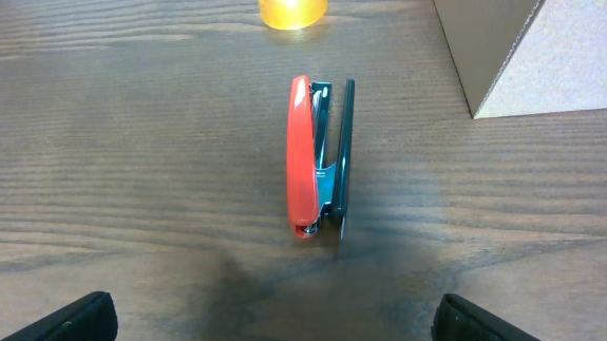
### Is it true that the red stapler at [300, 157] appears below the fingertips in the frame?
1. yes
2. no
2

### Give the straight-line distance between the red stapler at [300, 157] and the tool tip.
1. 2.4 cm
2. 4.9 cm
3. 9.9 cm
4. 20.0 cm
3

